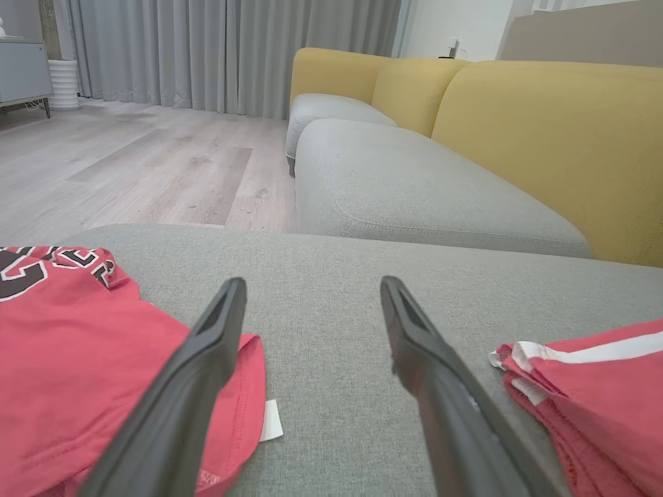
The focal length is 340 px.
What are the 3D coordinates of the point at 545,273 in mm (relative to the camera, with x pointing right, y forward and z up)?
(268, 430, -32)

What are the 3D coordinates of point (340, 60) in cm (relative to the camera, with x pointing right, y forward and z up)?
(7.2, 268.7, 147.7)

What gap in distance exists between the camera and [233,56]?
3.277 metres

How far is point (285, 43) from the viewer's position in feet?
10.790

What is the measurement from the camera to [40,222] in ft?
3.574

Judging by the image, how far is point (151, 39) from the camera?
10.223ft

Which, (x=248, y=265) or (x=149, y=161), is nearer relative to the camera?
(x=248, y=265)

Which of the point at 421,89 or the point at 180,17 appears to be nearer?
the point at 421,89

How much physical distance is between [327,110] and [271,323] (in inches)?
70.36

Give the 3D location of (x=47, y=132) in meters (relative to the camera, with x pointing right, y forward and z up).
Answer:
(-1.807, 2.020, 0.746)

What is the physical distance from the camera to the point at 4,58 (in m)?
1.845

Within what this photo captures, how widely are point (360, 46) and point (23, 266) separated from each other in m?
3.766

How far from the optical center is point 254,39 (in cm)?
323.3

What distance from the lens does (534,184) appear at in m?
0.953

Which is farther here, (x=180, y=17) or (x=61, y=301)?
(x=180, y=17)

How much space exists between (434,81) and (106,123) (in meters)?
2.295

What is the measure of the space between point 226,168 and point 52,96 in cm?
165.9

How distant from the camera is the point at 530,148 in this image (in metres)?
0.991

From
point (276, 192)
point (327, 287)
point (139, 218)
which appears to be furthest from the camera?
point (276, 192)

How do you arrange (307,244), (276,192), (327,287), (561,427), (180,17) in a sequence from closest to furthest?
1. (561,427)
2. (327,287)
3. (307,244)
4. (276,192)
5. (180,17)

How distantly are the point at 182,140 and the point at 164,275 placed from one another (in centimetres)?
226.6

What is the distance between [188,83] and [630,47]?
3.432m

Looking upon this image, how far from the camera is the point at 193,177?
1.671 metres
